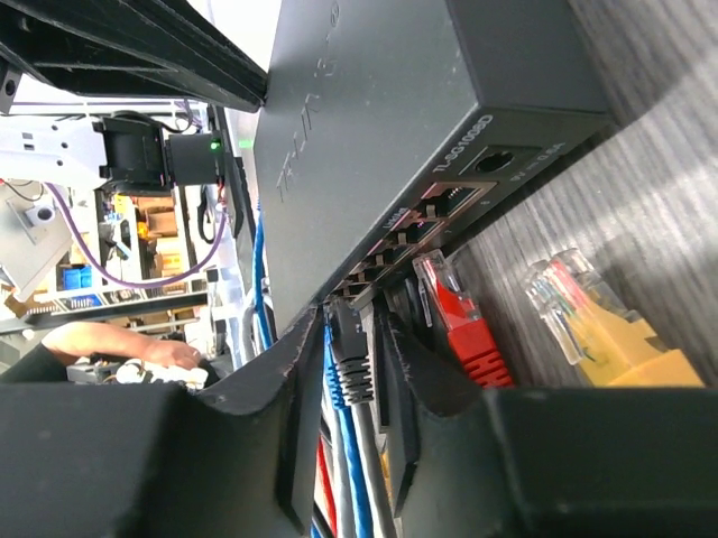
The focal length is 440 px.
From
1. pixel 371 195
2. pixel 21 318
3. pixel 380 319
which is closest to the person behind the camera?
pixel 371 195

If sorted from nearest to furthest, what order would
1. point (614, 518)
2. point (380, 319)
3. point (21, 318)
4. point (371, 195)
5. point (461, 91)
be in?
point (614, 518), point (461, 91), point (371, 195), point (380, 319), point (21, 318)

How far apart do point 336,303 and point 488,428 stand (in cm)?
11.1

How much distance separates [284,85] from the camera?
158mm

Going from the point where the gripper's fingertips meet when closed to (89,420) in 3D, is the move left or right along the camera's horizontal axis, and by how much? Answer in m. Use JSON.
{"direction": "left", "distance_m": 0.018}

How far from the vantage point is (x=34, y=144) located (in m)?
0.41

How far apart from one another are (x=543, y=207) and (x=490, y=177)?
0.02m

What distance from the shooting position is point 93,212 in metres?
3.06

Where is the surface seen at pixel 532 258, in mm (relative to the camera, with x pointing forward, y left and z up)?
(94, -37, 2)

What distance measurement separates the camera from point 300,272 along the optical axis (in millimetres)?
153

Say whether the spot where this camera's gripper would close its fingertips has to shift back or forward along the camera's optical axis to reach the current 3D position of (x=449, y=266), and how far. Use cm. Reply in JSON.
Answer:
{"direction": "back", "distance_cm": 3.8}

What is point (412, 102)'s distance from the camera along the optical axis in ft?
0.26

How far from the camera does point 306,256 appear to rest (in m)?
0.14

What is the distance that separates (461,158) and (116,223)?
3.55 m

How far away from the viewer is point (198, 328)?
1.13 meters

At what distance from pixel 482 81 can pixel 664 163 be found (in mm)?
31

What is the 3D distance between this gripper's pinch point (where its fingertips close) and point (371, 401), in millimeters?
29

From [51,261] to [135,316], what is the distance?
8.812 feet

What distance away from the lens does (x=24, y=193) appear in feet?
2.79

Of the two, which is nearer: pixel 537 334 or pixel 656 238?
pixel 656 238

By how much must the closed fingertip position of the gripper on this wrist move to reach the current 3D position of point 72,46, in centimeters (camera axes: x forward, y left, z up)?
(0.6, 10.0, 9.7)

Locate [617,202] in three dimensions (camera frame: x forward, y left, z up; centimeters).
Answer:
(7.4, -4.4, 1.1)

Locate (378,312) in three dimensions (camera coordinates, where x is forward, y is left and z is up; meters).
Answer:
(0.140, -0.006, -0.014)

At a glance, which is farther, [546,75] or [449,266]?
[449,266]

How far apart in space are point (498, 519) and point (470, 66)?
2.27 inches

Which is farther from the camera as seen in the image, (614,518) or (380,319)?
(380,319)

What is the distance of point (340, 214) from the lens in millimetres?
114
